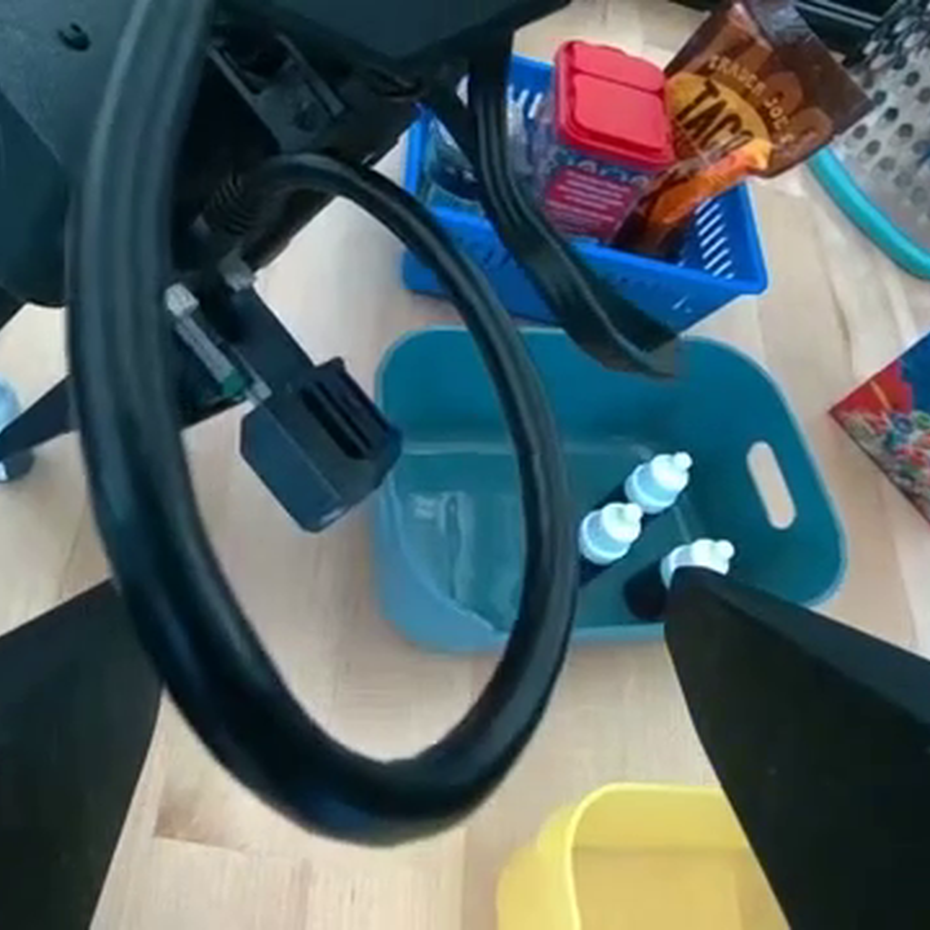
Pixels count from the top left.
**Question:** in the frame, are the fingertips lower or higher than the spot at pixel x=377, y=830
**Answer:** Higher.

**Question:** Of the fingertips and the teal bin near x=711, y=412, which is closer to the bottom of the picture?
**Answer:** The fingertips.

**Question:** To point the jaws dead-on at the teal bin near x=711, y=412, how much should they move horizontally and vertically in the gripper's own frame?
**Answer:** 12.9 centimetres right and 4.1 centimetres down.

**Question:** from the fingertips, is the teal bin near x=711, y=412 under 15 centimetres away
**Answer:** Nope.

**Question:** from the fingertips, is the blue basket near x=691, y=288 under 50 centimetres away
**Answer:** Yep.

